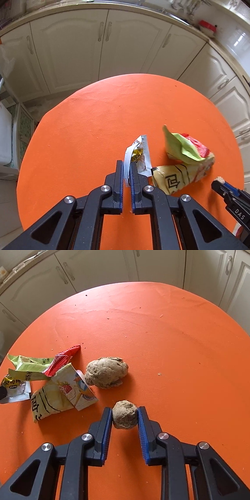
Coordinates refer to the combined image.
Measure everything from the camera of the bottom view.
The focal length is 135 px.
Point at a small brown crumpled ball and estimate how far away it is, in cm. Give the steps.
Position in the image: (125, 416)
Endpoints: (112, 414), (137, 414)
Size in the image = 137 - 112 = 25 px
Real size ~ 2.1 cm
Depth = focal length * real size / size in the image = 135 * 2.1 / 25 = 11.3 cm
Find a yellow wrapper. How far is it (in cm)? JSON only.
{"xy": [52, 405], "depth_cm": 13.6}
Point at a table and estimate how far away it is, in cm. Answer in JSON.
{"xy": [181, 352], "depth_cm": 14.5}
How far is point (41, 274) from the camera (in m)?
0.50
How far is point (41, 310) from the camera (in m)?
0.72
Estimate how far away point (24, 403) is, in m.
0.17
